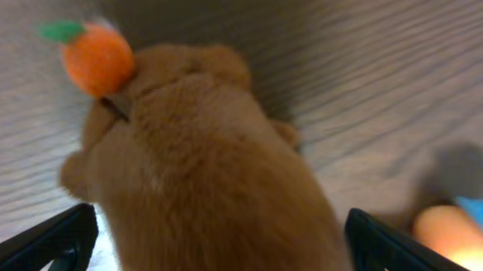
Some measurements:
<question>Which way and how far, horizontally and vertically, to line the fingers up with the brown plush? A rough figure will do.</question>
<answer>Left by 1 cm and up by 3 cm</answer>
